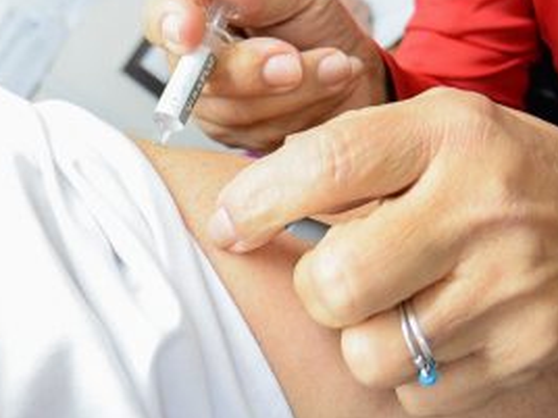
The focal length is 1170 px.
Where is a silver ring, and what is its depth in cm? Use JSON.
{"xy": [417, 346], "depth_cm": 32.3}
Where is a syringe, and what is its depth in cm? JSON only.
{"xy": [192, 73], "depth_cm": 39.3}
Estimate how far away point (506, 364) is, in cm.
33.2
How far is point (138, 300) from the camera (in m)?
0.34
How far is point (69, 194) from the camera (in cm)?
35.9
